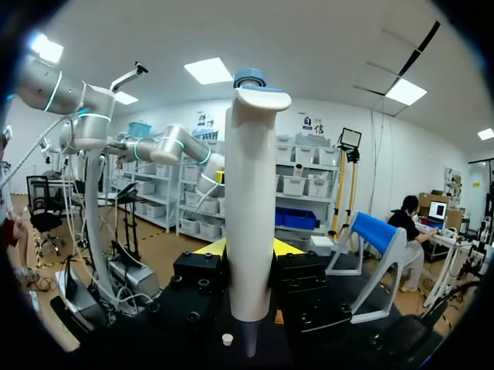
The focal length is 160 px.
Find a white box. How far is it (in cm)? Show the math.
Position in the image: (294, 184)
Opposite edges: (283, 184), (303, 187)
Apparent span = √((303 - 283)² + (187 - 184)²) = 20 px
True span ≈ 25.3 cm
Distance from the camera = focal length · true span / apparent span = 160 · 25.3 / 20 = 202.4 cm
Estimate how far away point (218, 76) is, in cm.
212.8
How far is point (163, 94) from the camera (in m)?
2.720
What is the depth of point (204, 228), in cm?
233.8
